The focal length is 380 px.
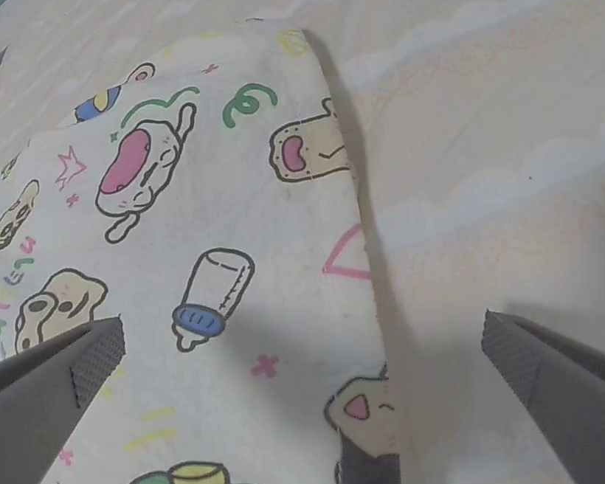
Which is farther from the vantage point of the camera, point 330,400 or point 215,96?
point 215,96

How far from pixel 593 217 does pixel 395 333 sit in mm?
73

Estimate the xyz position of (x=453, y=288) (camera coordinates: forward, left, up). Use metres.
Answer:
(0.121, -0.048, -0.016)

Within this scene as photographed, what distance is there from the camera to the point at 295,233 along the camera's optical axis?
130 millimetres

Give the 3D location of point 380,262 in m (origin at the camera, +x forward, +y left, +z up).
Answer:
(0.135, -0.027, -0.008)

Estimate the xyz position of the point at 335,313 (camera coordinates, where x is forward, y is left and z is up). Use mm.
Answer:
(119, -10, -22)

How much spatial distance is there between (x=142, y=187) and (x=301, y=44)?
3.63 inches

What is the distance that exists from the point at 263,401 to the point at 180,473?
32 millimetres

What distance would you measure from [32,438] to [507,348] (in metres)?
0.103

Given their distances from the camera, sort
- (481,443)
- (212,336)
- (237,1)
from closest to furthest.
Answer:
(481,443) < (212,336) < (237,1)

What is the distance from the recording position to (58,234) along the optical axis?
0.153 m

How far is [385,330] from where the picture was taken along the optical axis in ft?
0.420

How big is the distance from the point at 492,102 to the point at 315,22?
4.23 inches

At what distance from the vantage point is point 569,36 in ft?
0.384

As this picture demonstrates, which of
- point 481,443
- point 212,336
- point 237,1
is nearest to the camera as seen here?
point 481,443

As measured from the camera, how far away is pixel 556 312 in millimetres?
105

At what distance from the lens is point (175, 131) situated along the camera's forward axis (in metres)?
0.141

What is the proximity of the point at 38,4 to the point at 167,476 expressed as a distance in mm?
889

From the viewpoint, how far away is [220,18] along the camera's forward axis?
0.738ft

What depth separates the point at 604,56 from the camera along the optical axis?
109mm

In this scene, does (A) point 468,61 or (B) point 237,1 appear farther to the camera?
(B) point 237,1

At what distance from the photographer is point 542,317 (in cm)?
10.6
